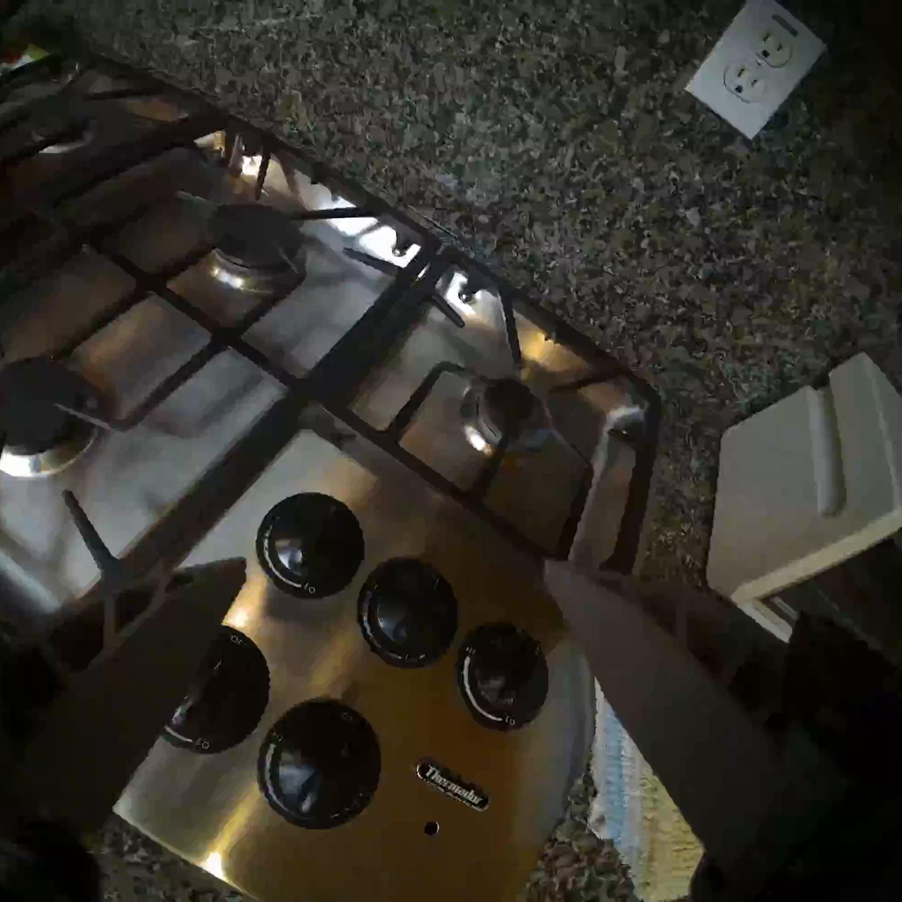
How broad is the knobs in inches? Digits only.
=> 2.6
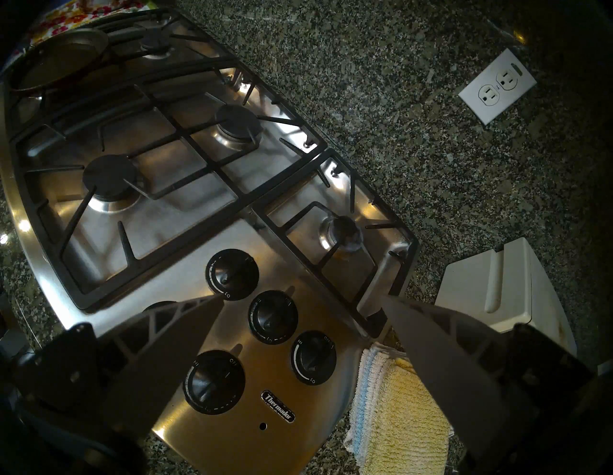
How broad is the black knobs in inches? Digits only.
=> 2.6
